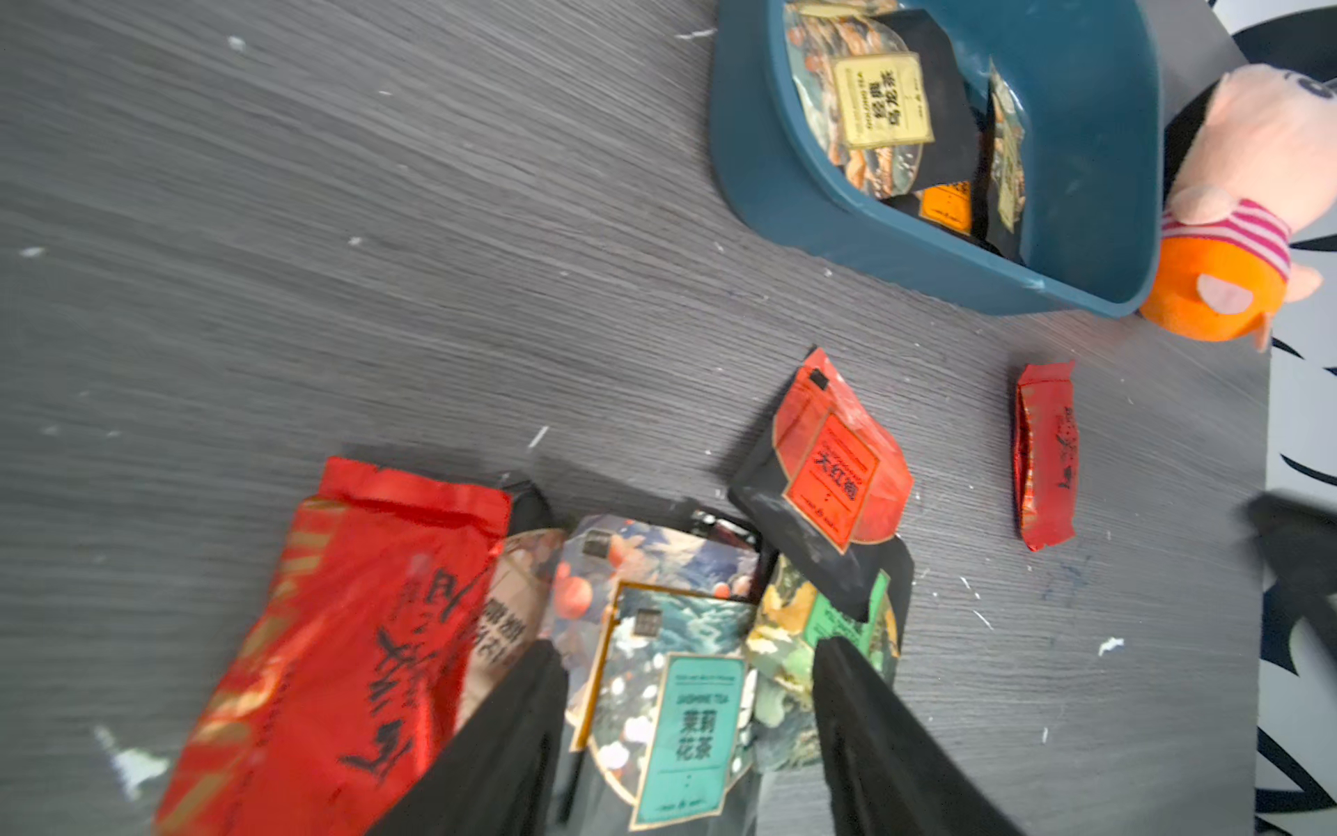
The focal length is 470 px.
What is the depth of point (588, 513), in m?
0.173
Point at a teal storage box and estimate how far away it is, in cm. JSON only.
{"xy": [1069, 50], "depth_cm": 25.5}
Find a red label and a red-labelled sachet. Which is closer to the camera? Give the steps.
Red label: at (829, 485), depth ≈ 20.1 cm
Red-labelled sachet: at (1046, 422), depth ≈ 28.1 cm
Compare the depths: 20.1 < 28.1
Closer to the camera: red label
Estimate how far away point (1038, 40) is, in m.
0.257
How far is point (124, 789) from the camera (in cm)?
12.1
